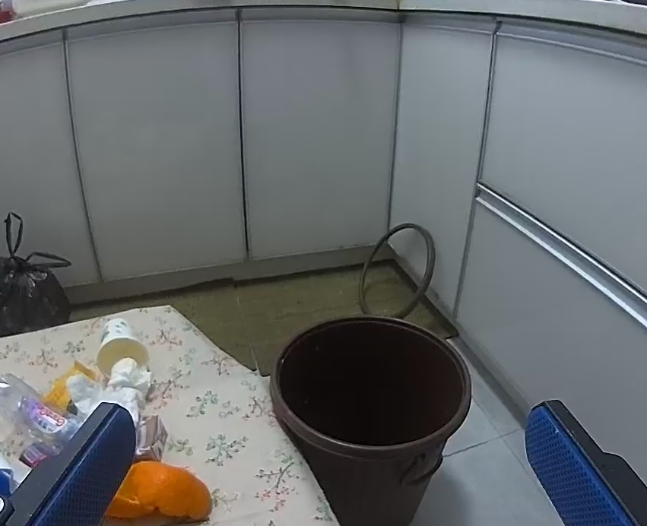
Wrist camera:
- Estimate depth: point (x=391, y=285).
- 130.6cm
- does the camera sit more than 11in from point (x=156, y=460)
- yes
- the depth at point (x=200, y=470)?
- 47.9cm
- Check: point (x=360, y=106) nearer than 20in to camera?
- no
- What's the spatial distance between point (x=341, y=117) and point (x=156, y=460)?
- 88.4cm
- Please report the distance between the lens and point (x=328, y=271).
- 134.6cm
